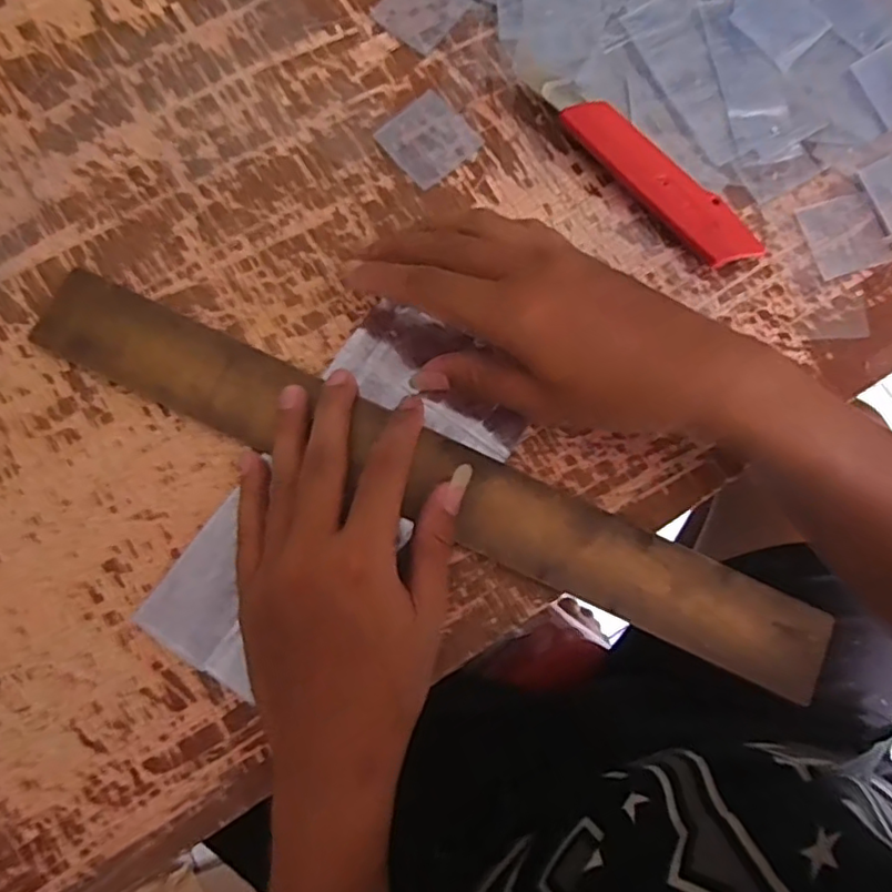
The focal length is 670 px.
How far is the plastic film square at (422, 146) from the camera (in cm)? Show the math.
Edge pixels: (403, 109), (454, 170)
Actual size ≈ 4.6 cm
Size in the image = √((454 - 403)² + (170 - 109)²) = 80 px
Distance = focal length · actual size / size in the image = 670 · 4.6 / 80 = 38.5 cm
